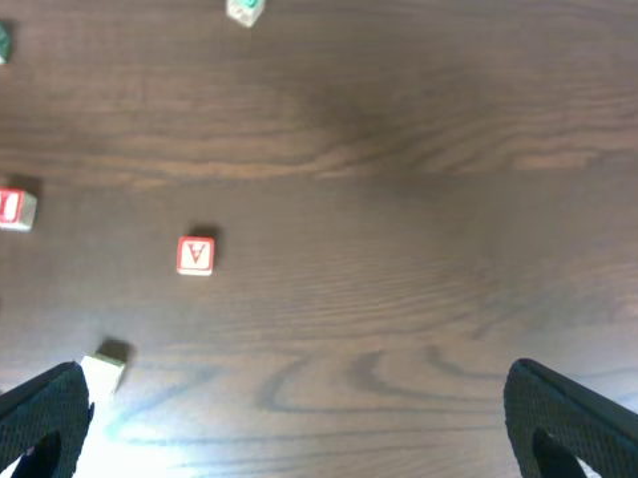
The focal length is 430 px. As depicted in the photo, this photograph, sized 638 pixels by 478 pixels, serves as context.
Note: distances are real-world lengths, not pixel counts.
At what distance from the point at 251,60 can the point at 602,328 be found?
1.569 ft

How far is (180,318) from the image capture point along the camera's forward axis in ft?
1.300

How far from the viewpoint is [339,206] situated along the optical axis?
0.447m

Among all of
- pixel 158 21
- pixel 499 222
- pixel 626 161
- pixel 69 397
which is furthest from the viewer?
pixel 626 161

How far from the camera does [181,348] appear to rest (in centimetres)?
39.2

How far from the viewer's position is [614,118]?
540 mm

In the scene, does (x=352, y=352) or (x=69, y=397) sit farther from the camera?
(x=352, y=352)

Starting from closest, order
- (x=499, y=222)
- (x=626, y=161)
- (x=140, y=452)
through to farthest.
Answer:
1. (x=140, y=452)
2. (x=499, y=222)
3. (x=626, y=161)

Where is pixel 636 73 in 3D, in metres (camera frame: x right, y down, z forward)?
(0.393, -0.206, 0.559)

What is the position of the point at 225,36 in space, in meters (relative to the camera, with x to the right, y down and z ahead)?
(-0.100, -0.216, 0.451)

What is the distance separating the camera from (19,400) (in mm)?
73

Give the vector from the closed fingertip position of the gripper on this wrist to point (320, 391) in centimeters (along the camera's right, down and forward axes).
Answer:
(0.8, 11.1, 31.9)

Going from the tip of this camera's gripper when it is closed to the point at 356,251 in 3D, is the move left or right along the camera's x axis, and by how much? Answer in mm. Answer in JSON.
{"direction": "right", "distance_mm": 44}

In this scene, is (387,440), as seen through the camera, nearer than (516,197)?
Yes

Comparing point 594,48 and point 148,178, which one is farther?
point 594,48

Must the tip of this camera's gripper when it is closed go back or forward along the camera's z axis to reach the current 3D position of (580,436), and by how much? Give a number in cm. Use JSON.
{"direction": "back", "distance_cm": 2.3}

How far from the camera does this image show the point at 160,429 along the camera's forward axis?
1.239 feet

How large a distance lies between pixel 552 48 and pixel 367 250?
0.349 m

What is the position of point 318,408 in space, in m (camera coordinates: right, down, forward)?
(-0.001, 0.161, 0.411)

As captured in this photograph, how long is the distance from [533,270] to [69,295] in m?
0.472

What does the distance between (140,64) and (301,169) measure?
196 mm

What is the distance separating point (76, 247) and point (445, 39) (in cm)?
46.0

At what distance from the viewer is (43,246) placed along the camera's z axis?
1.246 ft

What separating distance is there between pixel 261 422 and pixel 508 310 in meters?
0.280

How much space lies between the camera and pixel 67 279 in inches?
14.95

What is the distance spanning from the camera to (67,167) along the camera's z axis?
0.395 metres

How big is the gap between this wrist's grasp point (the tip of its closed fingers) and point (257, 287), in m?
0.326
